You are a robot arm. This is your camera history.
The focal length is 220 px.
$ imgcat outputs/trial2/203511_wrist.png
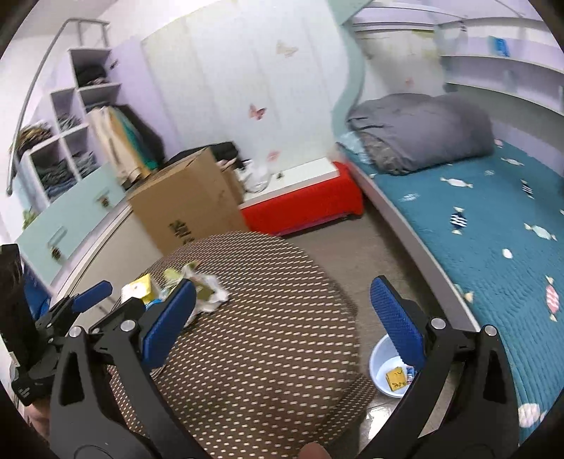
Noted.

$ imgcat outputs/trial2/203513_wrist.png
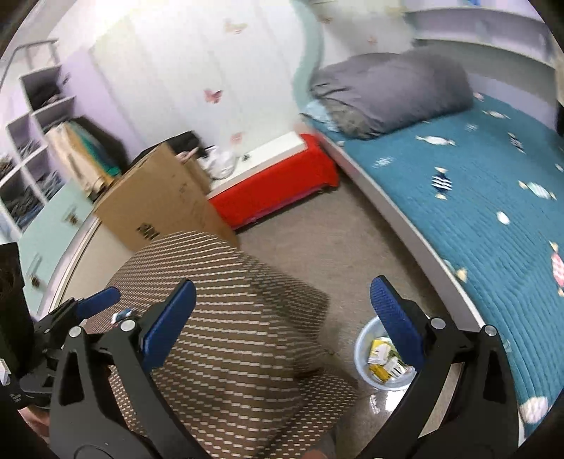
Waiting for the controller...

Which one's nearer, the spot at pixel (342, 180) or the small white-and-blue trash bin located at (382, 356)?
The small white-and-blue trash bin located at (382, 356) is the nearer one.
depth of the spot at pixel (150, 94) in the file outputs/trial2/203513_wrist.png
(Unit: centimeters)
Its depth is about 110.2 centimetres.
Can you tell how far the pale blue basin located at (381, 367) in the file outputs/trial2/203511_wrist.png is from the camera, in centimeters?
About 64.8 centimetres from the camera.
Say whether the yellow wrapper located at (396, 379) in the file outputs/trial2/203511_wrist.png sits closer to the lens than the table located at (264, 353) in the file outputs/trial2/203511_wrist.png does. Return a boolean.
False
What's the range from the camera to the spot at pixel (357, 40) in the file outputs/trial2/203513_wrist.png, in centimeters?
Around 109.4 centimetres.
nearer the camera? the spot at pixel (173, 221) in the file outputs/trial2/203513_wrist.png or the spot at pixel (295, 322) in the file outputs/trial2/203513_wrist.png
The spot at pixel (295, 322) in the file outputs/trial2/203513_wrist.png is closest.
